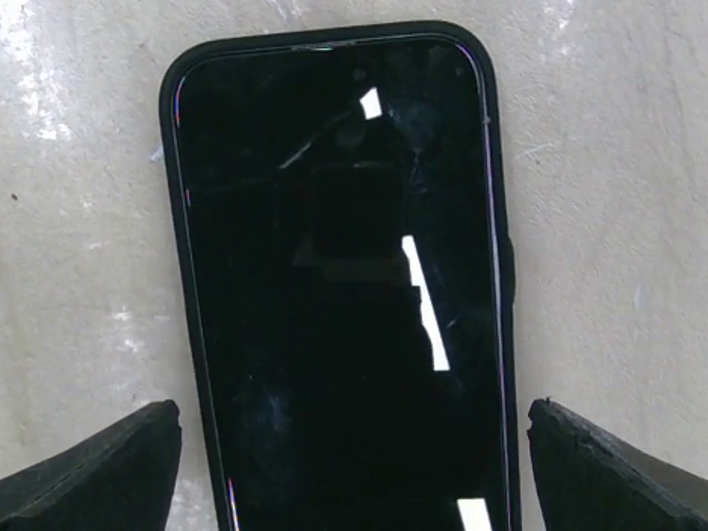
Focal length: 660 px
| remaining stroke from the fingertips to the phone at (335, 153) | 0.048 m |
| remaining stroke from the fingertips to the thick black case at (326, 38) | 0.062 m |
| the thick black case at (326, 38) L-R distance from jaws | 0.005 m to the left |
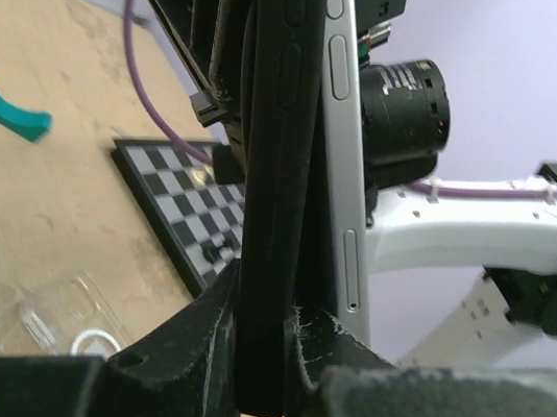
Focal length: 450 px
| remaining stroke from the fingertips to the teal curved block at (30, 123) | 0.260 m |
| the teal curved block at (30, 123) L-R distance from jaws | 0.239 m to the left |
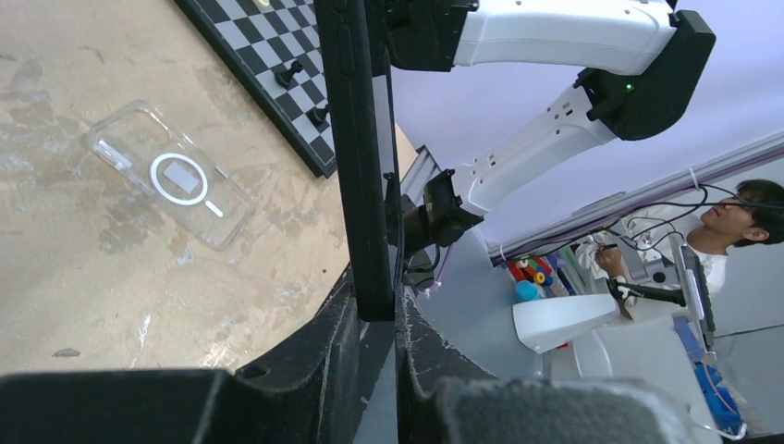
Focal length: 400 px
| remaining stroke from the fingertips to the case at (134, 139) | 0.222 m |
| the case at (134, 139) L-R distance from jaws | 0.235 m to the left |
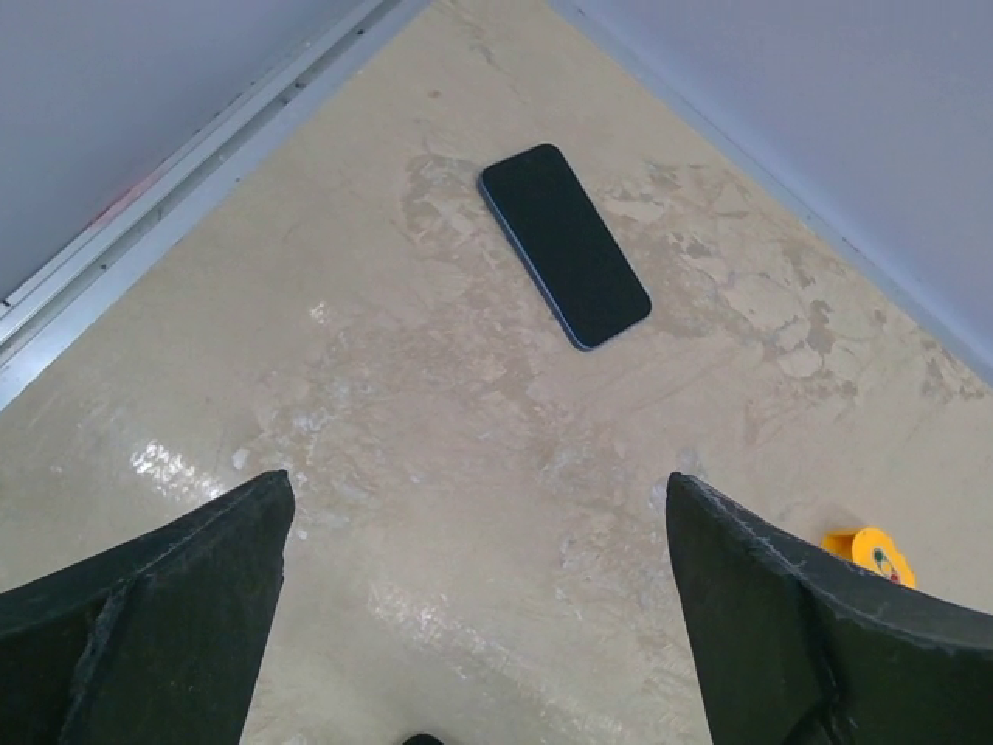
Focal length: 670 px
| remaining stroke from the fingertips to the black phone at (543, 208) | 0.326 m |
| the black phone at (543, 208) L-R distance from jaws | 0.030 m to the right |
